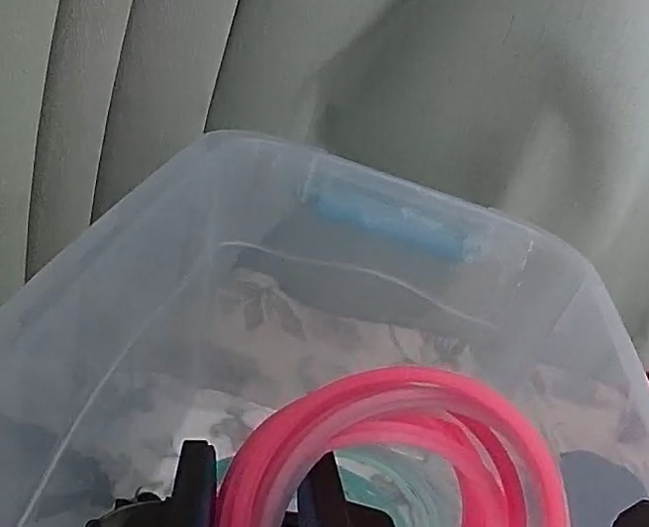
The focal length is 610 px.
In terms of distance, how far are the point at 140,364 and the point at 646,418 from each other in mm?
200

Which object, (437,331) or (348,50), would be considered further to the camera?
(348,50)

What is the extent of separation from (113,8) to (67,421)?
0.181m

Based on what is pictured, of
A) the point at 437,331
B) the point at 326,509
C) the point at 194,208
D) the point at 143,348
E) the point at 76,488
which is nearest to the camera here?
the point at 326,509

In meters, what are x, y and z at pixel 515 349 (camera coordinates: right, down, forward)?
(0.105, 0.045, 0.317)

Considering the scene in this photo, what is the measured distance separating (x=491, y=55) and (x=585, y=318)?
0.196 meters

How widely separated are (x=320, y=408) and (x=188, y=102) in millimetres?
255

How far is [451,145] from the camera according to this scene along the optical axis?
0.416m

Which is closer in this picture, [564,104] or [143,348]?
[143,348]

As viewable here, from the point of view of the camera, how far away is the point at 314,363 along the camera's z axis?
42.6cm

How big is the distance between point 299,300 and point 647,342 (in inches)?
12.39

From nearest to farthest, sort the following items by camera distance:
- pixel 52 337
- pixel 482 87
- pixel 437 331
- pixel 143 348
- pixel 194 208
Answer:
pixel 52 337 < pixel 143 348 < pixel 194 208 < pixel 437 331 < pixel 482 87

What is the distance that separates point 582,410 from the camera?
232 mm

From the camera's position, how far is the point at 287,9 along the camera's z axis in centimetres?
36.3

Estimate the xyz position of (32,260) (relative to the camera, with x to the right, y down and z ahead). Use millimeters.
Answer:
(-148, -3, 283)

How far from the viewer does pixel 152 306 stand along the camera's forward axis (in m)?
0.246

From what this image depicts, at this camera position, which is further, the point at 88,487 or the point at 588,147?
the point at 588,147

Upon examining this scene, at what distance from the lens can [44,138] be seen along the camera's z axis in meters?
0.253

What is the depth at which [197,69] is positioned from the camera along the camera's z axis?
12.49 inches

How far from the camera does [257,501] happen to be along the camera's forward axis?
10.6 cm

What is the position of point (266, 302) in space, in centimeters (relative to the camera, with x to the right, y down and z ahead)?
(-3.3, 2.2, 35.1)

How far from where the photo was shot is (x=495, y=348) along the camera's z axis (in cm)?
33.2

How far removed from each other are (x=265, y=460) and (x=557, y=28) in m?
0.352
